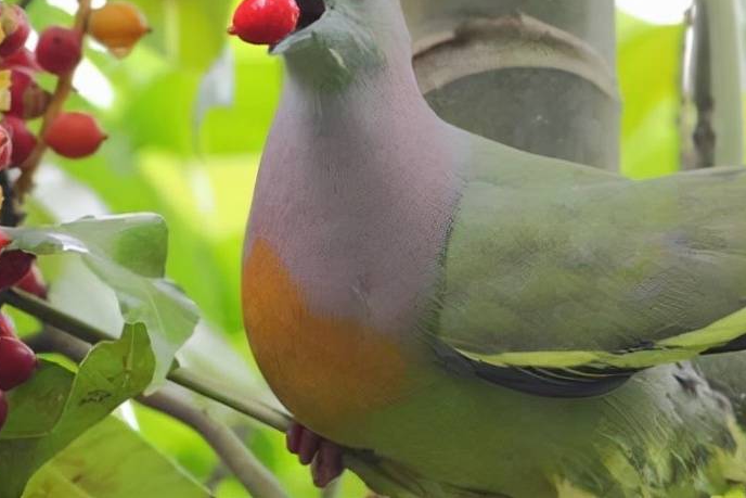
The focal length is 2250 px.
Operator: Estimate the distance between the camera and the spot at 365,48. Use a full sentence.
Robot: In this image, the depth of the spot at 365,48 is roughly 62.6 cm.
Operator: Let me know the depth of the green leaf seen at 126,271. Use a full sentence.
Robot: The green leaf seen at 126,271 has a depth from the camera of 57.8 cm.
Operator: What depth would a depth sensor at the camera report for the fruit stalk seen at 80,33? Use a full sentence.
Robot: Along the camera's viewing axis, the fruit stalk seen at 80,33 is 61.0 cm out.
